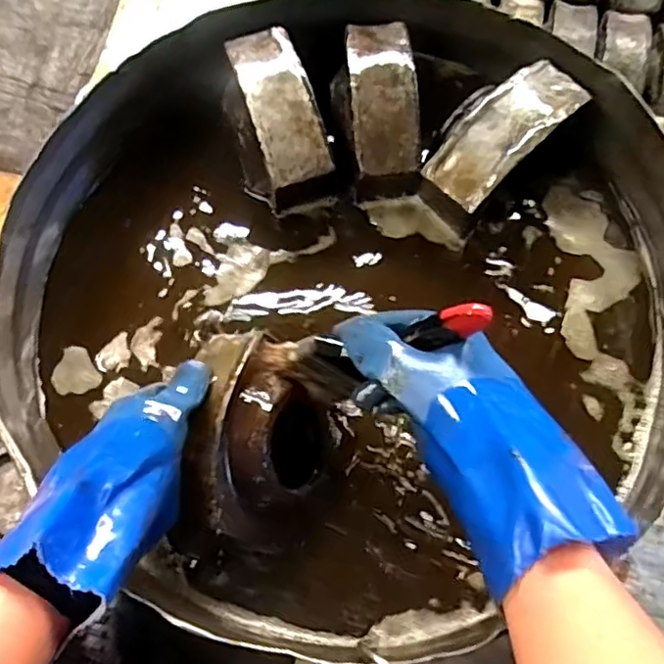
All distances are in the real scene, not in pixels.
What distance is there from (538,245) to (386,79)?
20.5 centimetres

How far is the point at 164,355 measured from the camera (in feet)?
1.780

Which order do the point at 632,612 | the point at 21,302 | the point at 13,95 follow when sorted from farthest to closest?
the point at 13,95
the point at 21,302
the point at 632,612

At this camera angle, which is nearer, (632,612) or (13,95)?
(632,612)

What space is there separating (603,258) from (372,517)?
31.8cm

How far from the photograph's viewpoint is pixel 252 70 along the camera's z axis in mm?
566

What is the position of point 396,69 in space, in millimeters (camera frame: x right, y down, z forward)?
(57, -236, 562)

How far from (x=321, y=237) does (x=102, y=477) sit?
1.044 feet

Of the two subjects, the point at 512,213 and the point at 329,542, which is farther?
the point at 512,213

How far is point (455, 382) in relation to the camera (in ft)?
1.259

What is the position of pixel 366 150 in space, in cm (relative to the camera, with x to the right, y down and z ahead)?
(3.1, -16.0, 55.2)

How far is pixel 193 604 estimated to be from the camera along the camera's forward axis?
0.487m

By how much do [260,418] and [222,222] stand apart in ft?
0.729

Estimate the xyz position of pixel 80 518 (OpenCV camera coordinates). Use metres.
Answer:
(-0.135, 0.100, 0.337)

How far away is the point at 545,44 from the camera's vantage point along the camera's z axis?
1.920ft

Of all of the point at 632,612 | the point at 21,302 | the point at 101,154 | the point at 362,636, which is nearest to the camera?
the point at 632,612

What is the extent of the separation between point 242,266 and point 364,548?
0.878ft

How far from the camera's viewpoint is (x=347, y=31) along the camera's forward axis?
1.944 feet

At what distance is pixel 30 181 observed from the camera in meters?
0.524

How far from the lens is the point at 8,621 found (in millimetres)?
318

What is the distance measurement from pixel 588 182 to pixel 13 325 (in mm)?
545

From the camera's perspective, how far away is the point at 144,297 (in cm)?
56.1

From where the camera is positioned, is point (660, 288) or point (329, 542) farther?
point (660, 288)
